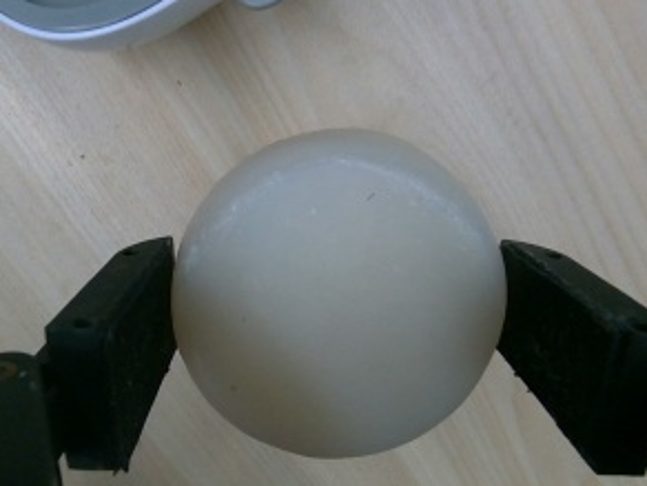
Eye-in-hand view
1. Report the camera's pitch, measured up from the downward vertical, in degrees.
About 14°
